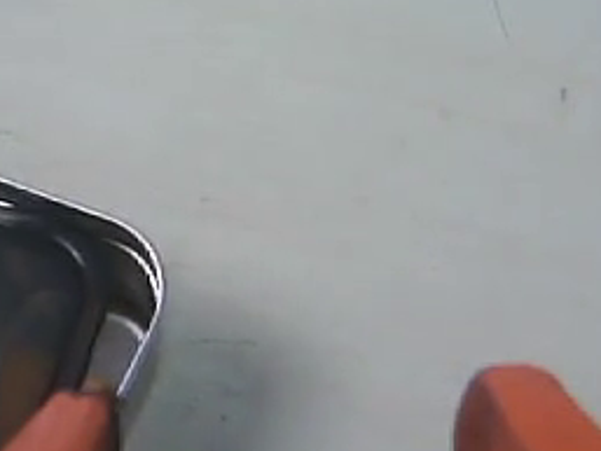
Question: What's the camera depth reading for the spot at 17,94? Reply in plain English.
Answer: From the lens, the spot at 17,94 is about 0.576m away.

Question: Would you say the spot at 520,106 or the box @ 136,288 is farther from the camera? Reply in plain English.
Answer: Seen from the camera, of the spot at 520,106 and the box @ 136,288 the further one is the spot at 520,106.

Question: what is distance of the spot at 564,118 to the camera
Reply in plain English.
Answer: From the viewpoint of this photo, the spot at 564,118 is 0.557m away.

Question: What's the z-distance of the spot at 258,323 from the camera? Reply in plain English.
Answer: Along the camera's viewing axis, the spot at 258,323 is 0.504m out.

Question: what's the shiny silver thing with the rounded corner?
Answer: a metal tray or container

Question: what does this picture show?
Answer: a close view of a light, slightly marked surface with part of a shiny metal container on the left and orange-red gripper tips at the bottom.

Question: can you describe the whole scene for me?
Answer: a shiny metal tray or container with a rounded corner sits on a pale grey surface, partly cut off at the left edge. two orange-red gripper fingertips poke in at the bottom of the view. the rest of the surface is mostly empty, with a few small marks and scratches.

